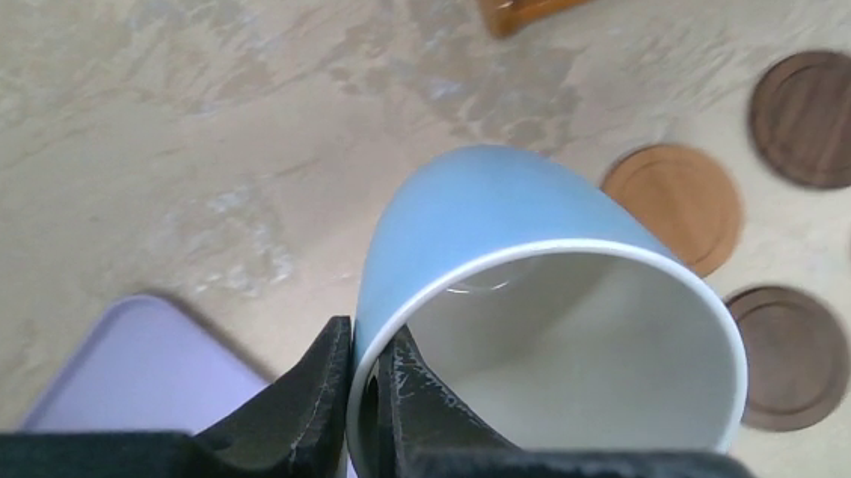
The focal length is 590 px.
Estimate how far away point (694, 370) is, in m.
0.13
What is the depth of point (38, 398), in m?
0.39
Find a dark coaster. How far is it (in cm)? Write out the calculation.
Location: (814, 101)
Opposite edges: (813, 52), (813, 186)
Apparent size = 186 - 52 = 134 px
Actual size ≈ 8.6 cm
Distance = focal length × actual size / apparent size = 590 × 8.6 / 134 = 37.9 cm
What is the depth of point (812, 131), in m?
0.37
